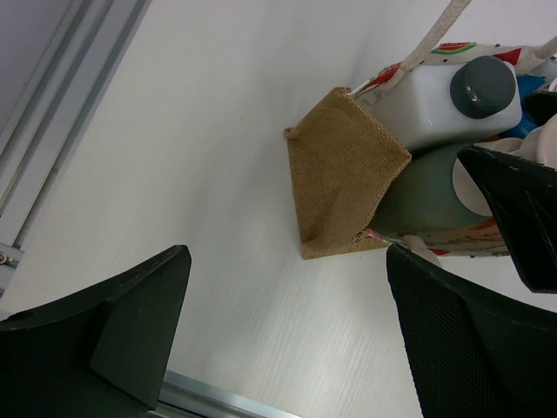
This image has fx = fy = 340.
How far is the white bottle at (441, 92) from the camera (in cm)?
22.2
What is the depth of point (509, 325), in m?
0.07
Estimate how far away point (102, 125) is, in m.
0.35
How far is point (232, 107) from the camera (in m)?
0.36
